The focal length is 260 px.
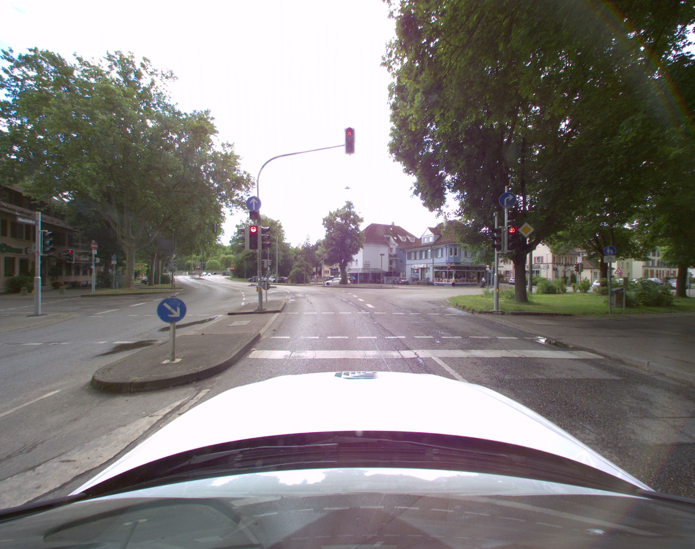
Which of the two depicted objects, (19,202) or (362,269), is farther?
(362,269)

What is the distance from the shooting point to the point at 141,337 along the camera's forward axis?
21.8 feet

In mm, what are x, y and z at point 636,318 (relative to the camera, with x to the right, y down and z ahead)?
(11169, 1759, 10210)

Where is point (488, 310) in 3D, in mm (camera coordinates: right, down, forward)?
(5463, 1492, 10434)

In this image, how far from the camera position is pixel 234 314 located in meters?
10.3

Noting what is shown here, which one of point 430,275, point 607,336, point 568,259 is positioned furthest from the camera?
point 568,259

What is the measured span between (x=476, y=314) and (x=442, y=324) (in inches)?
117

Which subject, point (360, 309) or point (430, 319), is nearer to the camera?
point (430, 319)

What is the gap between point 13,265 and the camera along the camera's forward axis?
71.7 ft

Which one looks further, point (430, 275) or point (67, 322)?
point (430, 275)

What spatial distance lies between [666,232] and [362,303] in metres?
17.9

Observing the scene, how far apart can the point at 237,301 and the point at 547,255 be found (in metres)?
57.0

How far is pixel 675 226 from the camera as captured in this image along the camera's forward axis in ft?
46.6

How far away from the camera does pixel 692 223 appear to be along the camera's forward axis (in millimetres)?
13712

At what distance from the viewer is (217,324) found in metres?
8.17

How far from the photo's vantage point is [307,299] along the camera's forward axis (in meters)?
16.7

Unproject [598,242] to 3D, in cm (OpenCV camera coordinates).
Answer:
(2168, -265, 2294)

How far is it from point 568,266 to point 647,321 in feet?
173

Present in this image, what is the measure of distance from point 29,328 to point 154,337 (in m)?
4.70

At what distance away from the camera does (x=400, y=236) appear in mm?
62327

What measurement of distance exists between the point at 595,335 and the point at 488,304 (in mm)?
6359

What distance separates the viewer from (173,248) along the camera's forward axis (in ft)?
86.2

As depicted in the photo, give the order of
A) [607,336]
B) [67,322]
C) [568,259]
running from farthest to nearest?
[568,259] → [67,322] → [607,336]
